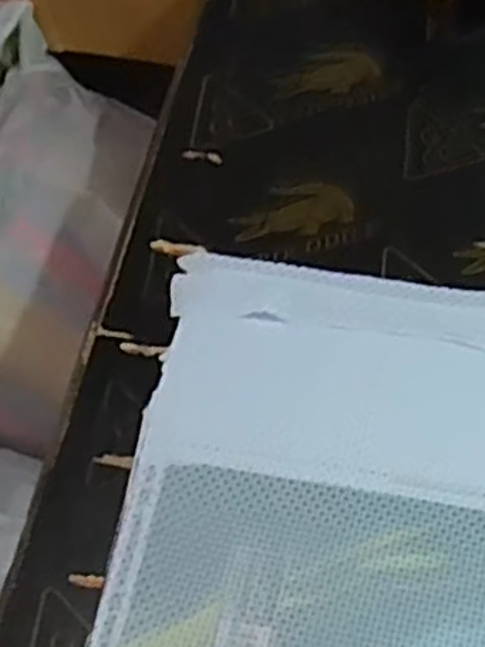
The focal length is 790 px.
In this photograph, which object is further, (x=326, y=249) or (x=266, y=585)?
(x=326, y=249)

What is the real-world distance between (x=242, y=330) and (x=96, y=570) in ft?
0.730

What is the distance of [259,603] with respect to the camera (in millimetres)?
540

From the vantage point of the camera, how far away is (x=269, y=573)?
1.809 ft

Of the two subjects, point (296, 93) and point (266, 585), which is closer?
point (266, 585)

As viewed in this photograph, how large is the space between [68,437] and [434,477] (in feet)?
0.933

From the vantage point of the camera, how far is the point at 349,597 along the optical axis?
53.8cm

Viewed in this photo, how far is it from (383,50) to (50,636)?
61.7 centimetres

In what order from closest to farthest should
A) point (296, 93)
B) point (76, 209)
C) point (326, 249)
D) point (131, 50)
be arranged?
point (326, 249), point (296, 93), point (76, 209), point (131, 50)

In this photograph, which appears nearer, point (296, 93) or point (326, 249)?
point (326, 249)

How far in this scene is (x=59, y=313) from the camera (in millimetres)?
879

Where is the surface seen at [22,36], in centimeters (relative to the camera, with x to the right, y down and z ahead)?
(-24.7, -32.0, 101.2)

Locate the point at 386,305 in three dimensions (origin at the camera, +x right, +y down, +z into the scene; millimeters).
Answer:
(120, -14, 662)

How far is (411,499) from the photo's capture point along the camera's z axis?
1.877 ft

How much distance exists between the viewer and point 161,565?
563mm

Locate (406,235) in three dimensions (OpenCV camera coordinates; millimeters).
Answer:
(144, -75, 704)

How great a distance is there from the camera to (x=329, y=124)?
778 millimetres

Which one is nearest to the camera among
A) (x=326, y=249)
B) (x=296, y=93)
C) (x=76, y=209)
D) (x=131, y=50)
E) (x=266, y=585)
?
(x=266, y=585)

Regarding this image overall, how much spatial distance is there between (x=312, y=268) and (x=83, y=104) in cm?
44.1

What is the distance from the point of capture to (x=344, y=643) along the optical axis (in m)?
0.523

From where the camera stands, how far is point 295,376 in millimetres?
632

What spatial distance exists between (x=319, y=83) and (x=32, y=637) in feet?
1.851

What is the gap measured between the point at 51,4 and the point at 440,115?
19.55 inches
